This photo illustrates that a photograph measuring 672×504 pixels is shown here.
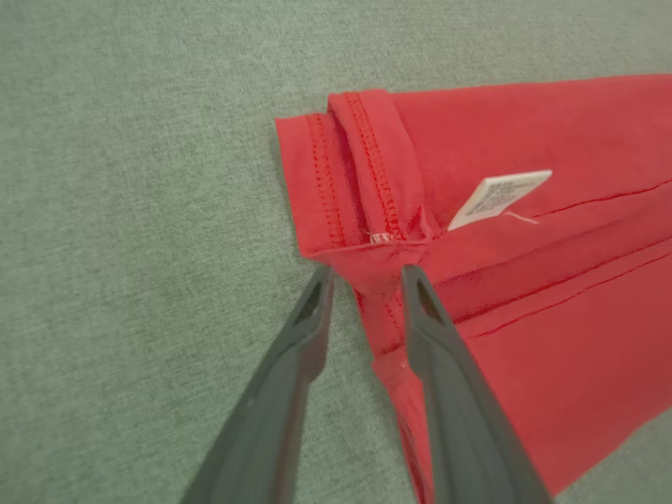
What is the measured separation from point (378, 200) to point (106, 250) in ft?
0.322

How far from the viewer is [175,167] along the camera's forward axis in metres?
0.137

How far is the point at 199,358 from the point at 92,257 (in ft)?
0.165

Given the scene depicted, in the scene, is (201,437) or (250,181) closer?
(201,437)

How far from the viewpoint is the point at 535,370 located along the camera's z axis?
137 millimetres

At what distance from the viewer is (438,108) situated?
0.161 metres

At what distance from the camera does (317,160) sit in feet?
0.463

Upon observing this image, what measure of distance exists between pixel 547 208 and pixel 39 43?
9.32 inches

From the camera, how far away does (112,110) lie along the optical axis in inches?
5.52

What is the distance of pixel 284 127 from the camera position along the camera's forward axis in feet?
0.469

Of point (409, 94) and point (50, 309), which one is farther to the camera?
point (409, 94)

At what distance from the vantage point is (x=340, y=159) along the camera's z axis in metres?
0.142

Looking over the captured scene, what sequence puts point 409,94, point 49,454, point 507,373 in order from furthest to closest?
point 409,94 → point 507,373 → point 49,454

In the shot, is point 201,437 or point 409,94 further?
point 409,94

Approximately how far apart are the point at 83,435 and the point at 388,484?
0.103 m

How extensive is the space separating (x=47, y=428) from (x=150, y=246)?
6.4 cm

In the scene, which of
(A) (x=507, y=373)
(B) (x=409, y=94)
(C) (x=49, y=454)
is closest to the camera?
(C) (x=49, y=454)

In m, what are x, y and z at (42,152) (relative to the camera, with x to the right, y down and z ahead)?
(-0.107, -0.037, 0.130)

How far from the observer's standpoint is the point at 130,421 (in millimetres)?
109

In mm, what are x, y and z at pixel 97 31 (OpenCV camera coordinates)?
(-104, -96, 154)

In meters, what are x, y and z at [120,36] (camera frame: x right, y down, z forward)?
(-0.094, -0.094, 0.155)

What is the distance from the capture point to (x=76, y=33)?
152 millimetres

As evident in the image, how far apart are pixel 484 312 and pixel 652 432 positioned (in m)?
0.120
